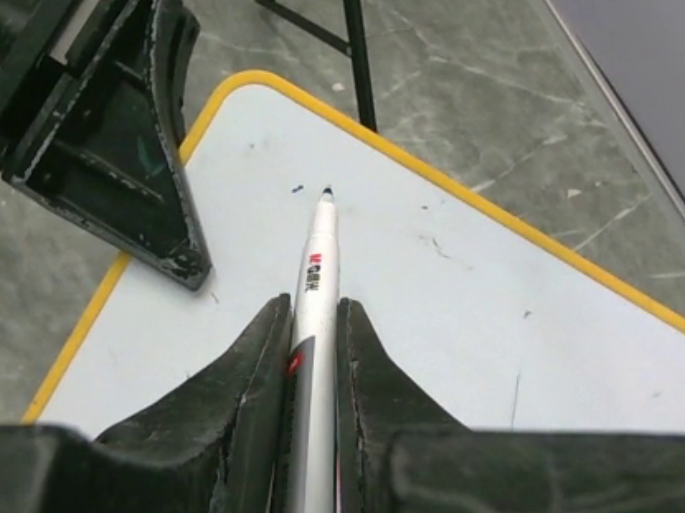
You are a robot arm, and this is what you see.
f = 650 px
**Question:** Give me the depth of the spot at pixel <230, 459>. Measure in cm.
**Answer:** 7.4 centimetres.

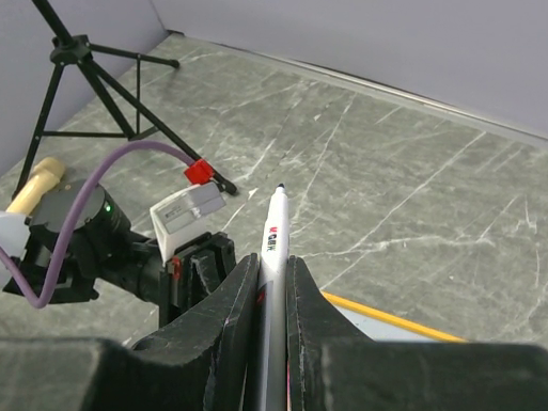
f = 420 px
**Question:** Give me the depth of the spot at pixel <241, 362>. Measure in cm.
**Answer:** 9.7 centimetres.

